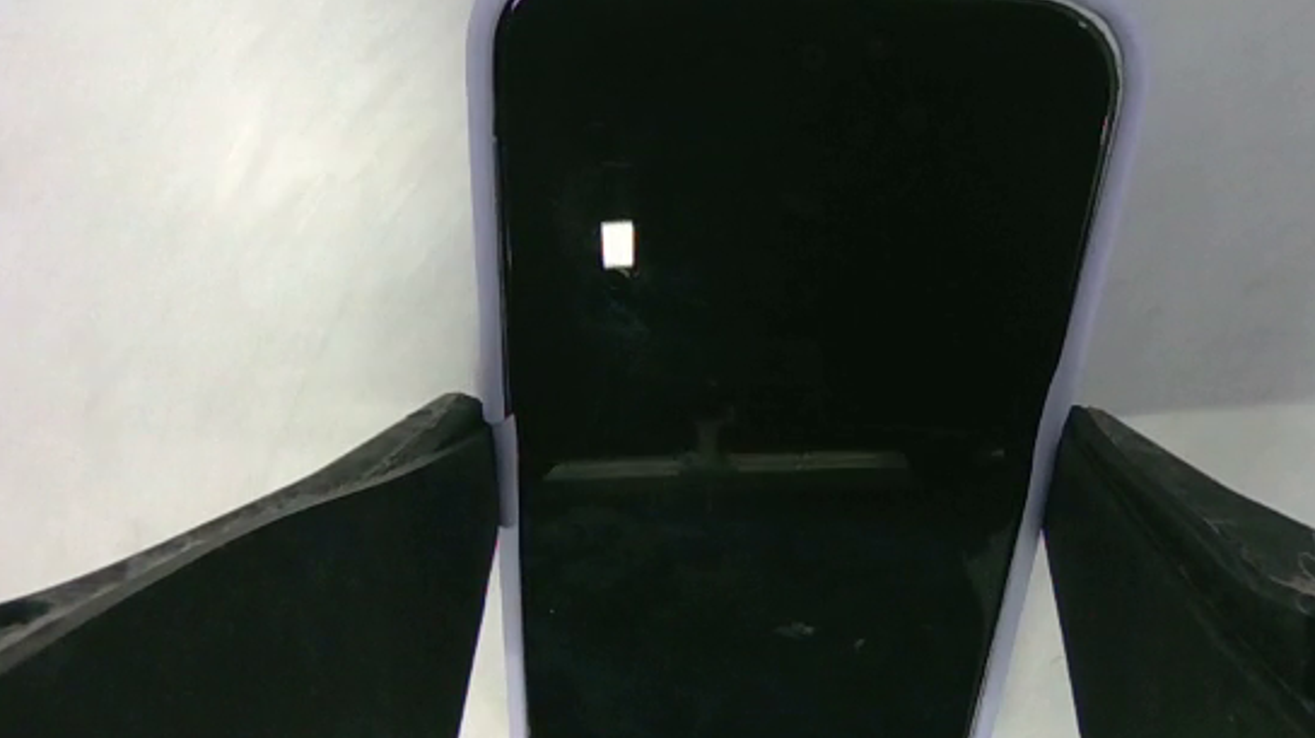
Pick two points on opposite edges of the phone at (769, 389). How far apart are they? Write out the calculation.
Actual span ≈ 7.4 cm
Edge pixels: (486, 364), (1065, 416)
Apparent span = √((1065 − 486)² + (416 − 364)²) = 581 px
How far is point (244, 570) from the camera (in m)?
0.082
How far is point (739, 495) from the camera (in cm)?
13.9
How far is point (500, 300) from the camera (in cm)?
12.7
